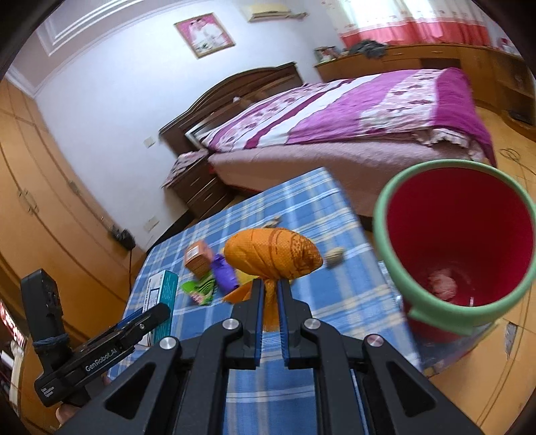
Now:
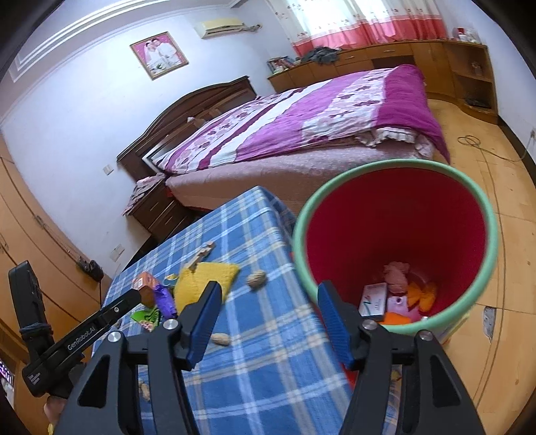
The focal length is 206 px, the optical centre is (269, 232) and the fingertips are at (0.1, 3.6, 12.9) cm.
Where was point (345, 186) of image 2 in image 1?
[416, 178]
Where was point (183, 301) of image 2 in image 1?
[248, 272]
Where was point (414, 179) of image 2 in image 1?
[474, 181]
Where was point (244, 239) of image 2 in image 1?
[315, 216]
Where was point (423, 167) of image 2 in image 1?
[484, 171]
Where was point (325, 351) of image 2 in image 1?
[404, 330]
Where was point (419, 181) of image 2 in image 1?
[479, 183]
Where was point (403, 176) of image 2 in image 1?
[465, 176]
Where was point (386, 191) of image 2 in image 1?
[449, 189]
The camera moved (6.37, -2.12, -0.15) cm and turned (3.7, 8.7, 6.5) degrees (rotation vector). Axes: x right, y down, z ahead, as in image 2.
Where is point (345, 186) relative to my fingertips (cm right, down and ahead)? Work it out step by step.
Same point in image 1: (416, 178)
Lens distortion: too large to triangulate
Depth ≈ 28.3 cm
Right of the camera ≈ 11.3 cm
Down from the camera ≈ -6.8 cm
Offset = (right, down, depth) - fingertips = (11.3, -6.8, 28.3) - (0.1, 3.6, 12.9) = (11.2, -10.4, 15.4) cm
If I closed now, would that point be between the fingertips? no
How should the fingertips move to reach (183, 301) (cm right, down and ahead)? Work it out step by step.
Same point in image 1: (248, 272)
Lens distortion: too large to triangulate
Depth ≈ 26.6 cm
Right of the camera ≈ -12.3 cm
Down from the camera ≈ 9.9 cm
Offset = (right, down, depth) - fingertips = (-12.3, 9.9, 26.6) - (0.1, 3.6, 12.9) = (-12.4, 6.3, 13.7) cm
If I closed now, would that point be between the fingertips? no
